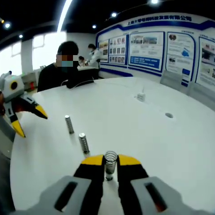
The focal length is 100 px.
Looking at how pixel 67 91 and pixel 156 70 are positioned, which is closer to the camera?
pixel 67 91

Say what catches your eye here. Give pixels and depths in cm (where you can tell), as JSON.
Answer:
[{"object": "person", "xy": [62, 67]}, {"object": "spring", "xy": [110, 156], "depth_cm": 11.1}]

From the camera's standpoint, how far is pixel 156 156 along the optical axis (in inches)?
7.10

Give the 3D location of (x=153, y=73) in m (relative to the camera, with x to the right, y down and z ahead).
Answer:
(1.147, -0.857, 2.046)

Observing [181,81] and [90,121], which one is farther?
[181,81]

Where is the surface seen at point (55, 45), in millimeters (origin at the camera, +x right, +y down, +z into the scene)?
(-2424, -2896, 3188)

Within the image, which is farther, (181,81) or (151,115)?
(181,81)

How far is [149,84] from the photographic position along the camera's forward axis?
0.797 metres

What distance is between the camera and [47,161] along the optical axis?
0.162m

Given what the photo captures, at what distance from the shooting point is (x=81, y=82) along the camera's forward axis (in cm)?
67.8

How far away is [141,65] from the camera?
2.304 meters

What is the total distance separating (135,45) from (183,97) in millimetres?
2350

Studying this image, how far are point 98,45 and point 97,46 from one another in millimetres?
145

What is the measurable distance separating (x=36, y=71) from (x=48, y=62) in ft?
2.384

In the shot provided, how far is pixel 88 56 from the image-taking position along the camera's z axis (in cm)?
426.6

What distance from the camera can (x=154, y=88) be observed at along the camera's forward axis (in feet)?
2.274

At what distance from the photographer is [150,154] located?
190 millimetres

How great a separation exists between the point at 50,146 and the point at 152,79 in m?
2.470
